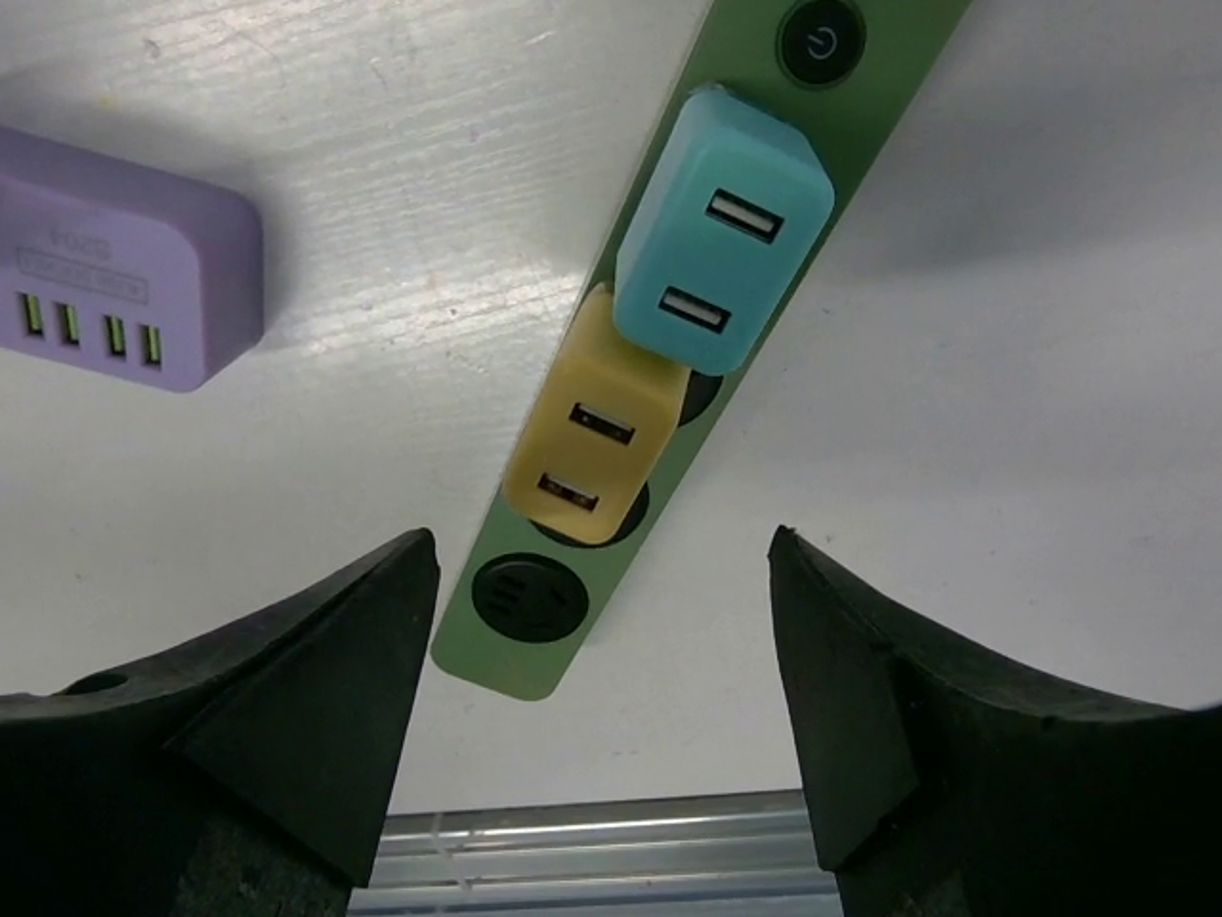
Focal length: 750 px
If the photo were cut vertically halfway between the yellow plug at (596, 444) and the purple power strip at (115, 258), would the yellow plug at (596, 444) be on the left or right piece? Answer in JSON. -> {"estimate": "right"}
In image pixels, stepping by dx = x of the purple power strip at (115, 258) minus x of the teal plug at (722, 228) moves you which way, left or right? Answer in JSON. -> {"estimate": "left"}
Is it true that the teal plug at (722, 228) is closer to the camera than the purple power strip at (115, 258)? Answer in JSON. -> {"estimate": "yes"}
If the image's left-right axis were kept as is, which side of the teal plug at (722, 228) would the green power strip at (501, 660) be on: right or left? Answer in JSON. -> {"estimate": "left"}
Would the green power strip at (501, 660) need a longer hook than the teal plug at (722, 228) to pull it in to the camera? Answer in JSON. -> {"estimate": "yes"}
